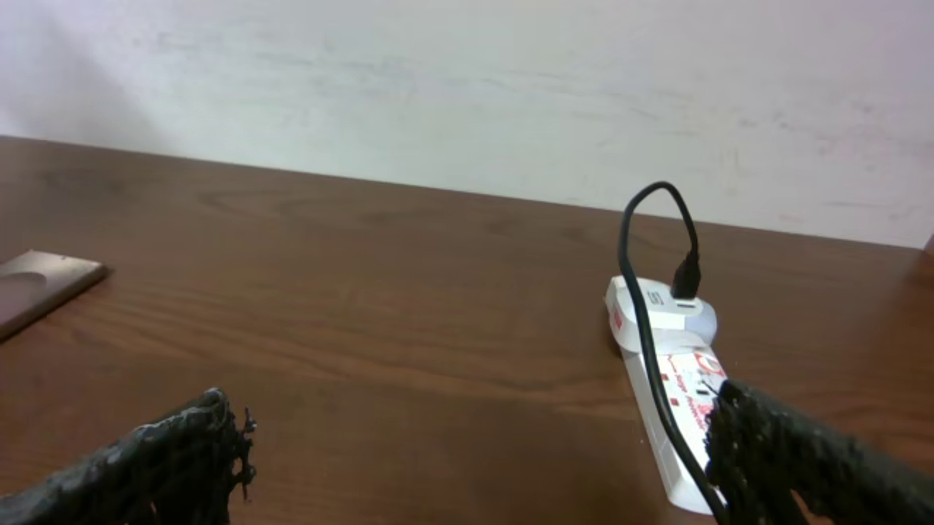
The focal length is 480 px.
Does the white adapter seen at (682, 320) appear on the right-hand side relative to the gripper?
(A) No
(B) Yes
B
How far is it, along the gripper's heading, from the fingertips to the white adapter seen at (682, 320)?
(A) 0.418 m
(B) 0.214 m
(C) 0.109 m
B
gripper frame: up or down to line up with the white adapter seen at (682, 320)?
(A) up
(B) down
B
